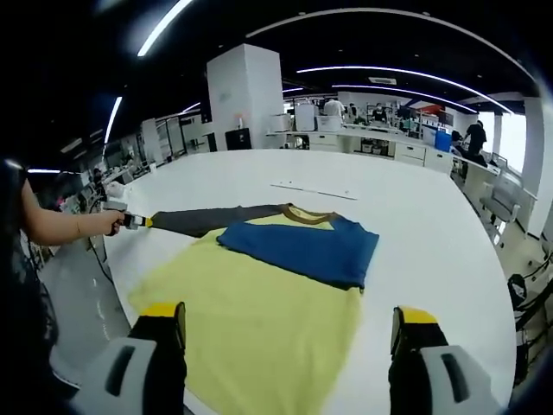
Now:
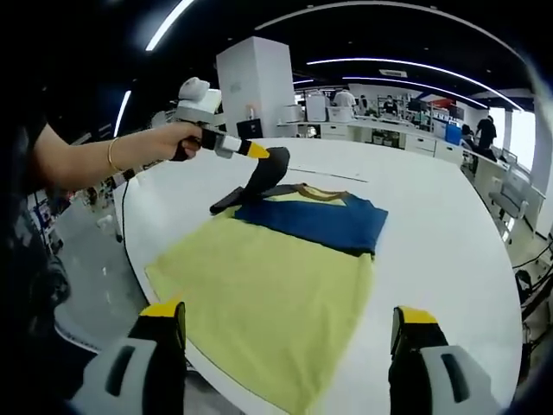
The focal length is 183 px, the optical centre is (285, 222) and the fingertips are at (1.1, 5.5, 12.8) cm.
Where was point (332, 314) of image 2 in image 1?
[317, 355]
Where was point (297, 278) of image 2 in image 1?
[281, 316]
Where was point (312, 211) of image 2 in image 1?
[298, 237]
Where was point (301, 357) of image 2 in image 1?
[287, 398]
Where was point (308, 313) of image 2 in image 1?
[292, 354]
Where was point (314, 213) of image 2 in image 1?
[300, 240]
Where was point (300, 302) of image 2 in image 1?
[284, 341]
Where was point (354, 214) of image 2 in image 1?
[343, 240]
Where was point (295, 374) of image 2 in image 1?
[281, 413]
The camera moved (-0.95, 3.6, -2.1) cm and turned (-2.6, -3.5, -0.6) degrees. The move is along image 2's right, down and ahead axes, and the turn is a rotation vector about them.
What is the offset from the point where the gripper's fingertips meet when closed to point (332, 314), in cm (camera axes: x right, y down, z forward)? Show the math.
Same point in image 1: (317, 355)
Lens distortion: too large to triangulate
Estimated depth ~ 19.5 cm
Right of the camera ~ 5.6 cm
Down from the camera ~ 11.1 cm
Offset = (right, down, depth) - fingertips = (5.6, 11.1, 19.5) - (1.1, 5.5, 12.8) = (4.5, 5.6, 6.7) cm
Is that point where the fingertips would close? no
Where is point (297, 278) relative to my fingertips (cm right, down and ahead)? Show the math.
Same point in image 1: (281, 316)
Lens distortion: too large to triangulate
Estimated depth ~ 24.8 cm
Right of the camera ~ 1.7 cm
Down from the camera ~ 7.9 cm
Offset = (right, down, depth) - fingertips = (1.7, 7.9, 24.8) - (1.1, 5.5, 12.8) = (0.6, 2.4, 12.0) cm
Is that point where the fingertips would close? no
